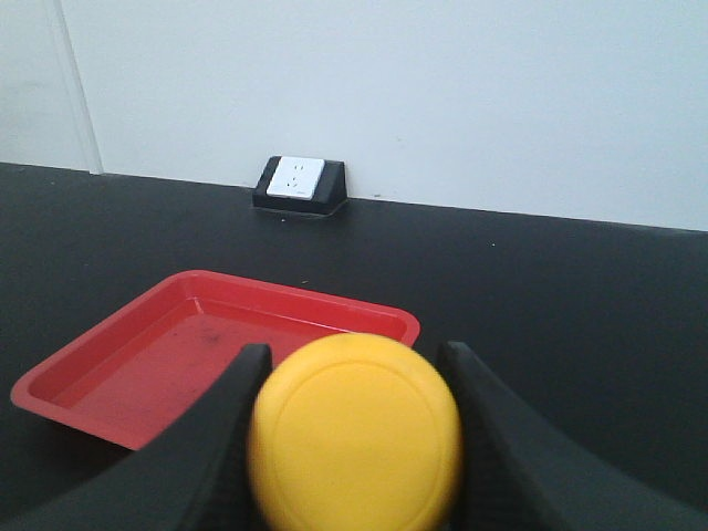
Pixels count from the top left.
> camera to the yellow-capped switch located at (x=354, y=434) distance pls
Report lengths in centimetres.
9.3
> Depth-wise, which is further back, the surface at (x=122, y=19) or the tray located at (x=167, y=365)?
surface at (x=122, y=19)
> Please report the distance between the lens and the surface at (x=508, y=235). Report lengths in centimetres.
83.6
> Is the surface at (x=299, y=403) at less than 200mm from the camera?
Yes
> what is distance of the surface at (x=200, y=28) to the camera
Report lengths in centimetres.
96.6
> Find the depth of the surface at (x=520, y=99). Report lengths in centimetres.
82.9
